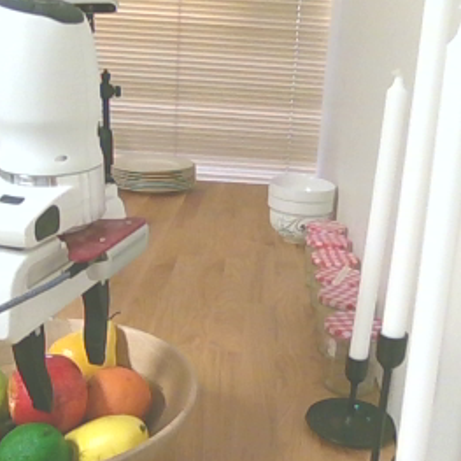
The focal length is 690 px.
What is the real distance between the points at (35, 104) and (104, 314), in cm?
23.9
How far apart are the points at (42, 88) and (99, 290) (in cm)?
21.9
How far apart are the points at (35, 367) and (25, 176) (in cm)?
16.8
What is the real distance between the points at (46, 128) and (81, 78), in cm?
4.8
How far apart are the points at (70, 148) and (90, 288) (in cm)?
16.7
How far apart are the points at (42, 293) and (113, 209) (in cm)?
12.1
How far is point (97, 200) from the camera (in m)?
0.58
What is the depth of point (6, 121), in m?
0.54
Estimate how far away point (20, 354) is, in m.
0.60
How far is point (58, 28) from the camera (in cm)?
51.3
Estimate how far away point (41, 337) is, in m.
0.59
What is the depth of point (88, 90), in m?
0.54
